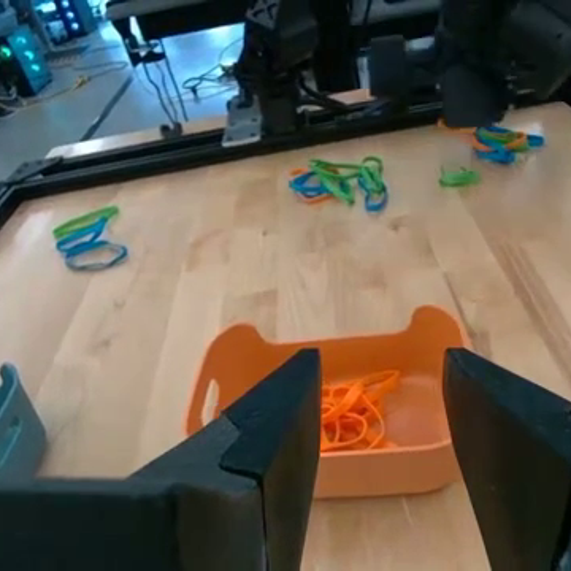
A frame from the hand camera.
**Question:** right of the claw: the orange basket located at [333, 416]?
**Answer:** No

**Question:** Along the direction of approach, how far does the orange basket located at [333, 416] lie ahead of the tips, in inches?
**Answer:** 6.6

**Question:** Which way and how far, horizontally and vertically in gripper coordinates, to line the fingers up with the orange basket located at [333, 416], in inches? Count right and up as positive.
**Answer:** -0.5, -4.7

